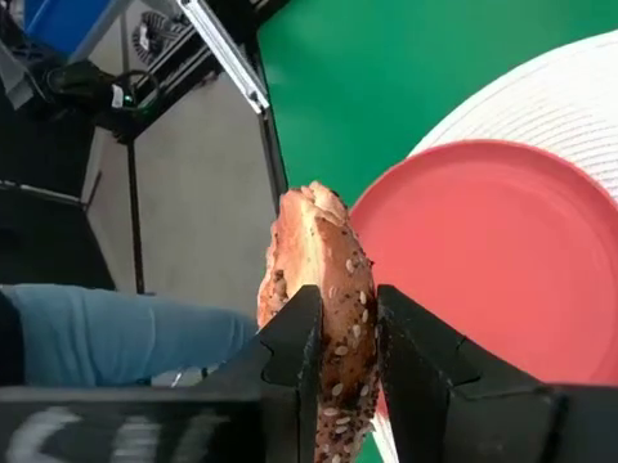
The real-world distance between pixel (267, 341) and pixel (104, 192) is approximately 2498 millimetres.
The image puts pixel (488, 161) at a depth of 284 millimetres.
Looking at pixel (37, 236) and pixel (267, 341), the camera sits closer to pixel (267, 341).
Measured from the camera, pixel (192, 198) is 1787 millimetres away.
In camera coordinates, pixel (550, 18) has a depth of 296 millimetres.
Between pixel (104, 192) and pixel (269, 151), the nearer to the camera turns out to be pixel (269, 151).
